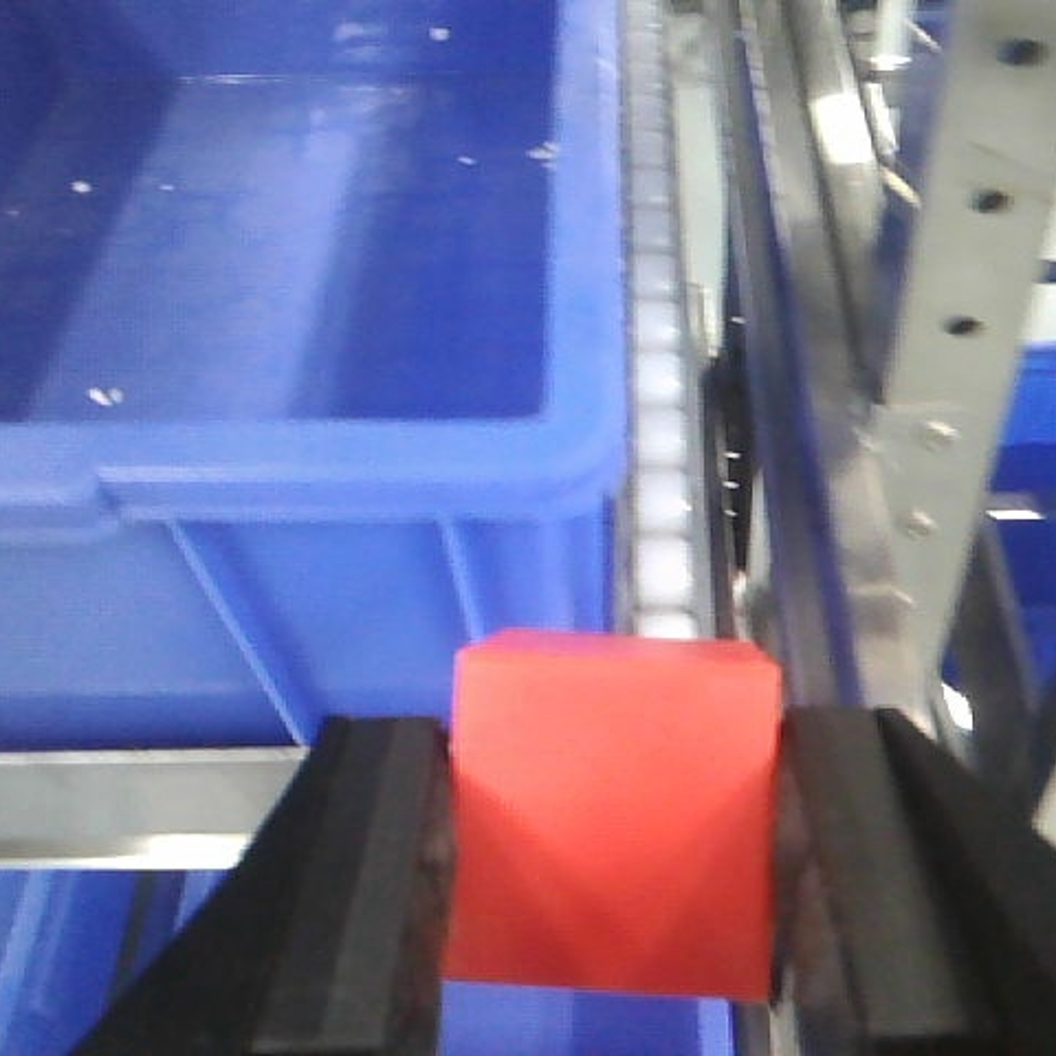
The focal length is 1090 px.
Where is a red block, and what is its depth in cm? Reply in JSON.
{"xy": [612, 757], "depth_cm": 10.9}
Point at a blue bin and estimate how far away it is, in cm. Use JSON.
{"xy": [265, 302], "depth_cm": 55.2}
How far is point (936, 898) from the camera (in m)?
0.087
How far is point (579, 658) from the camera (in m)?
0.108
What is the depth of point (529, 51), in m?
0.666
